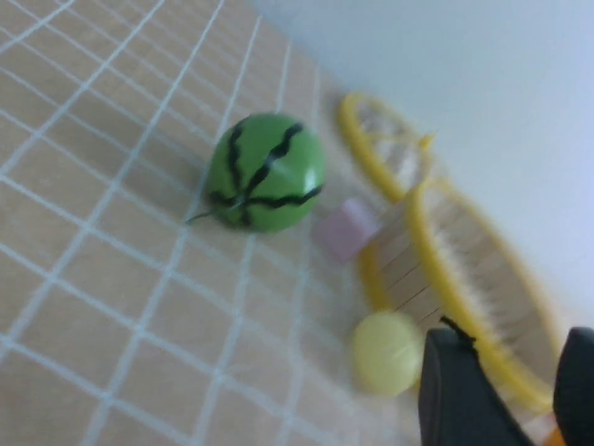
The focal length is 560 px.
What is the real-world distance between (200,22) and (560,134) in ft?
1.518

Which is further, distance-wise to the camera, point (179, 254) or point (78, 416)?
point (179, 254)

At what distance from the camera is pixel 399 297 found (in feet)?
1.250

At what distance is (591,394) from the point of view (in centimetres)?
10.1

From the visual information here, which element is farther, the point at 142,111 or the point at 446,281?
the point at 142,111

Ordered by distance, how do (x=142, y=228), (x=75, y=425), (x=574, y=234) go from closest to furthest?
(x=75, y=425)
(x=142, y=228)
(x=574, y=234)

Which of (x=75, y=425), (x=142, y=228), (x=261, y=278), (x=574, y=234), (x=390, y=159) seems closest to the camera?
(x=75, y=425)

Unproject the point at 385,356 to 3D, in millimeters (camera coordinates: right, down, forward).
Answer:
(52, 79, 328)

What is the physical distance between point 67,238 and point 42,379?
7.8cm

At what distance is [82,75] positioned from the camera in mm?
377

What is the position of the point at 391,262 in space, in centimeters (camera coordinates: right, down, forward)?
(6.7, 2.8, 39.5)

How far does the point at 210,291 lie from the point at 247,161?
8.6cm

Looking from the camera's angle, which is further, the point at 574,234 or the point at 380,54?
the point at 574,234

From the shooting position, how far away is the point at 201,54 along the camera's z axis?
56.7cm

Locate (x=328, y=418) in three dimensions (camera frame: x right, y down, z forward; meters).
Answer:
(0.021, 0.131, 0.374)

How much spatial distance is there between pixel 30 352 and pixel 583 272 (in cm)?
80.4

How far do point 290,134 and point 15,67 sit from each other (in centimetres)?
16.4

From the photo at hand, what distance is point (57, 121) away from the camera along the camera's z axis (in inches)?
12.85

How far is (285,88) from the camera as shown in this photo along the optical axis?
25.59 inches

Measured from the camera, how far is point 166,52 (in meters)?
0.508

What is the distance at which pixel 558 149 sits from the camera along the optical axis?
2.383ft

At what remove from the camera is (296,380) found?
372mm

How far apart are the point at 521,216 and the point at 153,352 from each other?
2.117 feet
